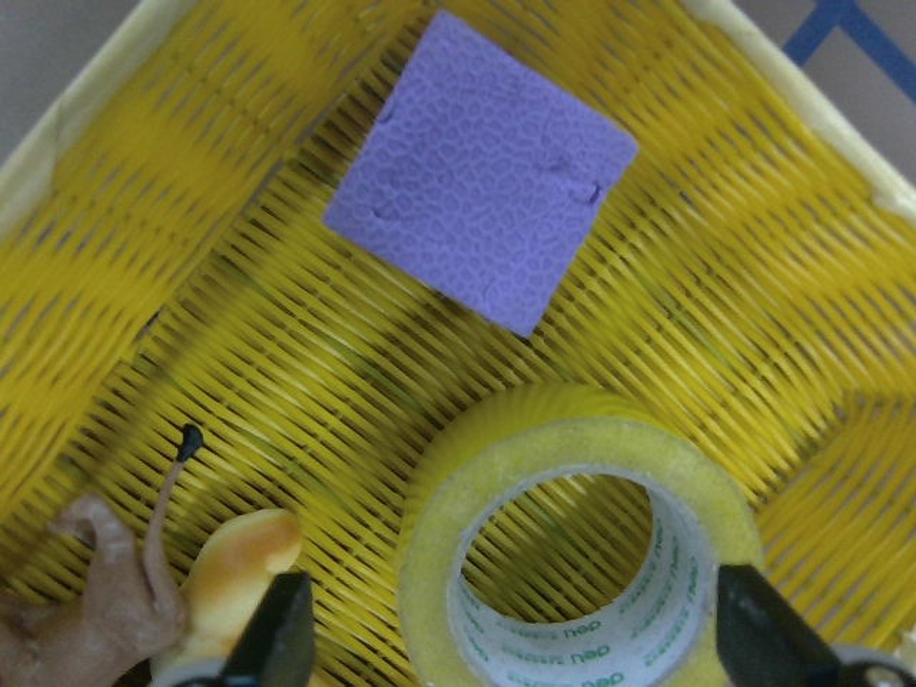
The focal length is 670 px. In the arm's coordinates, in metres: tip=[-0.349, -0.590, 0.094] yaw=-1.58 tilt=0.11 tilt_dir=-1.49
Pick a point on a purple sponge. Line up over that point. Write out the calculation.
Purple sponge: at (484, 171)
Where the gripper would land: (488, 530)
Offset right in the picture ≈ -0.002 m
Offset up in the picture ≈ 0.101 m
Picture right, in the arm's axes = (cos(yaw), sin(yaw)) = (cos(-1.58), sin(-1.58)) = (-0.009, -1.000)
Picture up, in the arm's axes = (-sin(yaw), cos(yaw)) = (1.000, -0.009)
Move = offset right × picture right + offset up × picture up = -0.002 × (-0.009, -1.000) + 0.101 × (1.000, -0.009) = (0.101, 0.001) m
Goal = tip + move = (-0.349, -0.590) + (0.101, 0.001) = (-0.248, -0.589) m
Distance to move = √(0.101² + 0.001²) = 0.101 m
Already lined up (within 0.02 m)? 0.101 ≥ 0.02, so no
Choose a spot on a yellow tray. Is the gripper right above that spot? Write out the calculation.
Yellow tray: at (736, 294)
Where the gripper would land: (488, 530)
Offset right in the picture ≈ 0.101 m
Offset up in the picture ≈ 0.066 m
Picture right, in the arm's axes = (cos(yaw), sin(yaw)) = (cos(-1.58), sin(-1.58)) = (-0.009, -1.000)
Picture up, in the arm's axes = (-sin(yaw), cos(yaw)) = (1.000, -0.009)
Move = offset right × picture right + offset up × picture up = 0.101 × (-0.009, -1.000) + 0.066 × (1.000, -0.009) = (0.065, -0.102) m
Goal = tip + move = (-0.349, -0.590) + (0.065, -0.102) = (-0.284, -0.692) m
Distance to move = √(0.065² + (-0.102)²) = 0.121 m
Lined up (within 0.02 m)? 0.121 ≥ 0.02, so no
